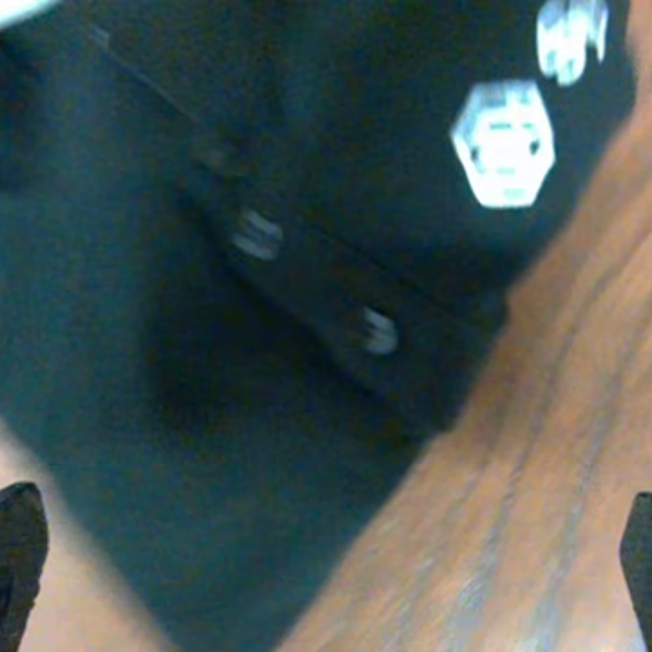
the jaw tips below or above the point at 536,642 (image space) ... Above
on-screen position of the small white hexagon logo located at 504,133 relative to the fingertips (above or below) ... Above
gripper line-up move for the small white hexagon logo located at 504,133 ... 0.041 m to the right, then 0.054 m up
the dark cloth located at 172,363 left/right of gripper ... Left
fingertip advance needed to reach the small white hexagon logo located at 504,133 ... 0.079 m
